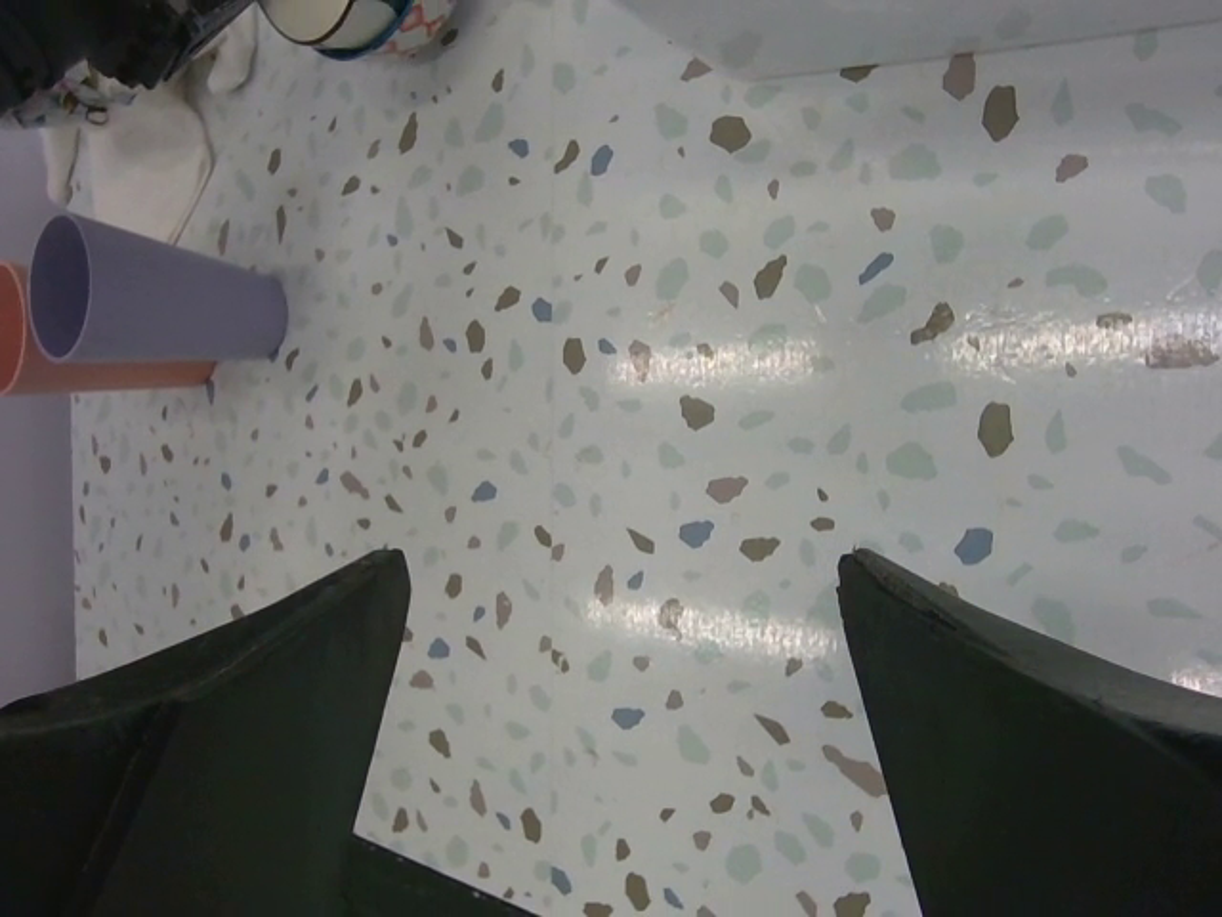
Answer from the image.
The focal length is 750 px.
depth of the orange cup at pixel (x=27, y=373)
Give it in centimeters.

It's roughly 47.0 centimeters from the lens.

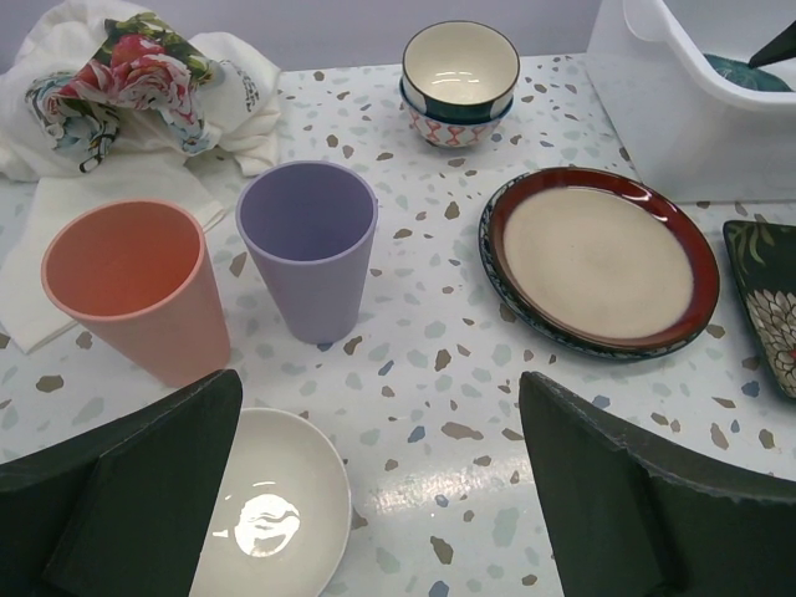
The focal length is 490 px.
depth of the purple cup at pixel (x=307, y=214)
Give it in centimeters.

It's roughly 34.6 centimeters from the lens.

